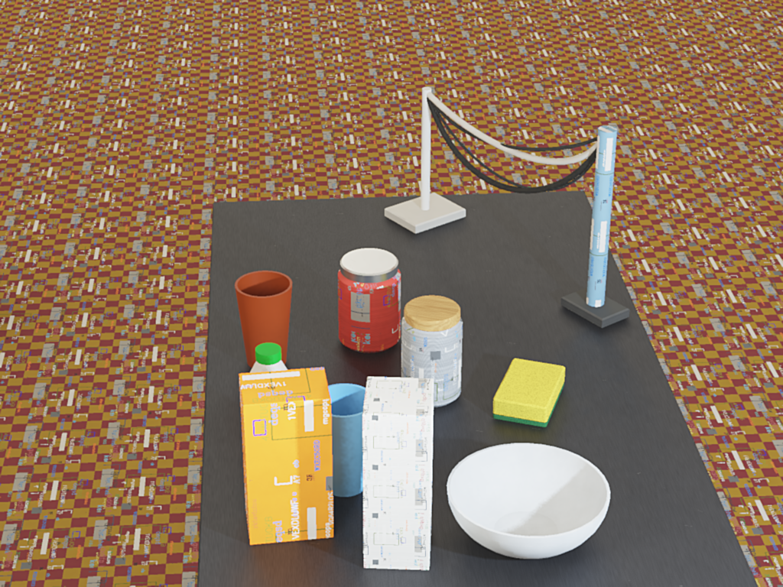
- deeper object, the sponge @ (528, 393) vs the box @ (287, 455): The sponge.
- the jar @ (369, 300) depth estimate: 2.07 metres.
- farthest of the surface at (333, 311) and the surface at (423, 565): The surface at (333, 311).
- the cup @ (264, 310) observed depth: 2.03 metres.
- the surface at (457, 11) or the surface at (428, 467) farther away: The surface at (457, 11).
- closer one (the surface at (516, 527), the surface at (538, 160)): The surface at (516, 527).
